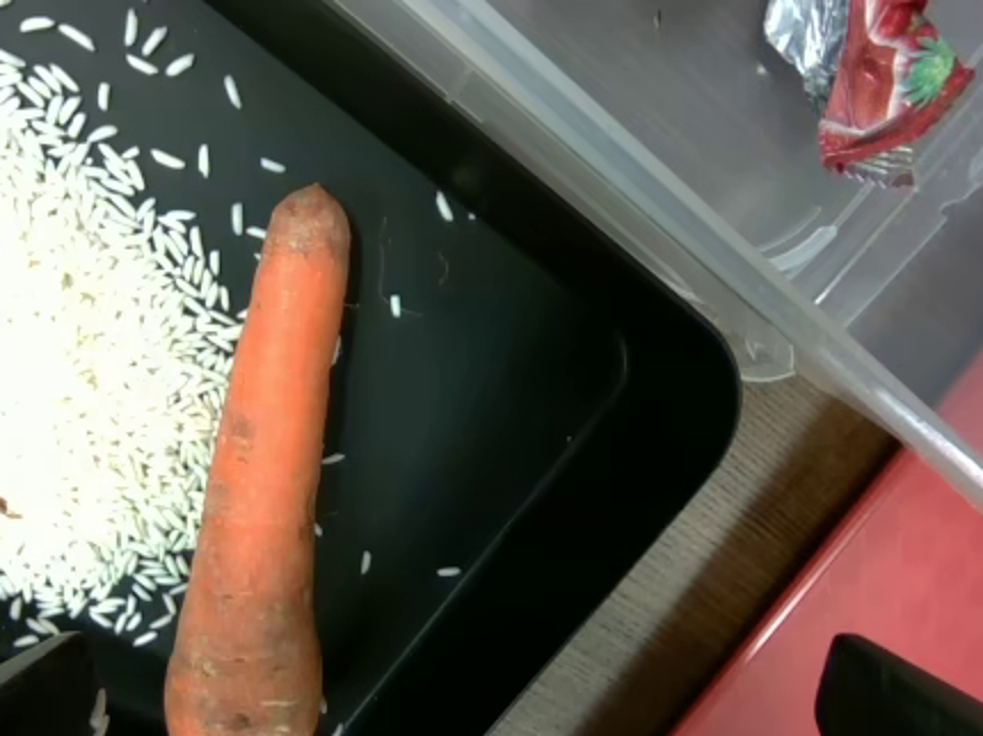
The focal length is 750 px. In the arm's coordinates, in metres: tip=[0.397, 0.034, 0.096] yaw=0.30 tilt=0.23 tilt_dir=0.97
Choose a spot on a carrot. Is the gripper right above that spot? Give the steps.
Carrot: at (243, 682)
Where the gripper would land: (392, 418)
Gap right in the picture: about -0.039 m
Gap up in the picture: about -0.052 m
Picture right, in the arm's axes = (cos(yaw), sin(yaw)) = (cos(0.30), sin(0.30)) = (0.955, 0.296)
Picture up, in the arm's axes = (-sin(yaw), cos(yaw)) = (-0.296, 0.955)
Move = gap right * picture right + gap up * picture up = -0.039 * (0.955, 0.296) + (-0.052) * (-0.296, 0.955) = (-0.022, -0.061) m
Goal = tip + move = (0.397, 0.034) + (-0.022, -0.061) = (0.375, -0.027) m
Length of the move = sqrt((-0.022)^2 + (-0.061)^2) = 0.065 m
Lined up (within 0.02 m)? 0.065 >= 0.02, so no
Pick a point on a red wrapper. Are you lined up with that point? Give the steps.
Red wrapper: at (904, 78)
Where the gripper would land: (392, 418)
Gap right in the picture: about 0.109 m
Gap up in the picture: about 0.080 m
Picture right, in the arm's axes = (cos(yaw), sin(yaw)) = (cos(0.30), sin(0.30)) = (0.955, 0.296)
Picture up, in the arm's axes = (-sin(yaw), cos(yaw)) = (-0.296, 0.955)
Move = gap right * picture right + gap up * picture up = 0.109 * (0.955, 0.296) + 0.080 * (-0.296, 0.955) = (0.080, 0.109) m
Goal = tip + move = (0.397, 0.034) + (0.080, 0.109) = (0.477, 0.143) m
Length of the move = sqrt(0.080^2 + 0.109^2) = 0.135 m
Lined up (within 0.02 m)? 0.135 >= 0.02, so no
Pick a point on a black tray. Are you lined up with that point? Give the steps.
Black tray: at (538, 401)
Where the gripper would land: (392, 418)
Gap right in the picture: about 0.039 m
Gap up in the picture: about 0.003 m
Picture right, in the arm's axes = (cos(yaw), sin(yaw)) = (cos(0.30), sin(0.30)) = (0.955, 0.296)
Picture up, in the arm's axes = (-sin(yaw), cos(yaw)) = (-0.296, 0.955)
Move = gap right * picture right + gap up * picture up = 0.039 * (0.955, 0.296) + 0.003 * (-0.296, 0.955) = (0.036, 0.014) m
Goal = tip + move = (0.397, 0.034) + (0.036, 0.014) = (0.433, 0.048) m
Length of the move = sqrt(0.036^2 + 0.014^2) = 0.039 m
Lined up (within 0.02 m)? 0.039 >= 0.02, so no
